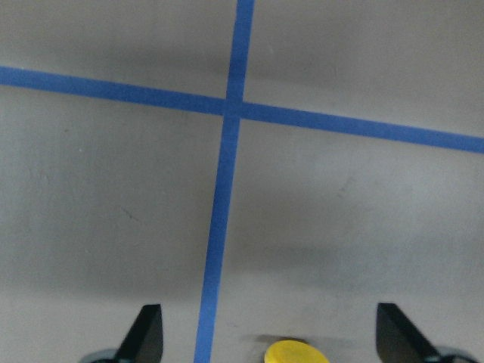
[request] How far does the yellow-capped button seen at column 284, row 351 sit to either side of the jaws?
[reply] 1.1 cm to the right
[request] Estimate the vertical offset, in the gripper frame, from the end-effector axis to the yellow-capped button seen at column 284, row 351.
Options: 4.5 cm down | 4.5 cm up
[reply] 4.5 cm down
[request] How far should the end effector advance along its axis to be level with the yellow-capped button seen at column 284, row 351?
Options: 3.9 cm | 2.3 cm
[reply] 3.9 cm
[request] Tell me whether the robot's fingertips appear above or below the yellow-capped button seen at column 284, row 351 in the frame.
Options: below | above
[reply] above
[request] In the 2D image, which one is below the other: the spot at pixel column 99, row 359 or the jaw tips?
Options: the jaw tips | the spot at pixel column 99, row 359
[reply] the spot at pixel column 99, row 359
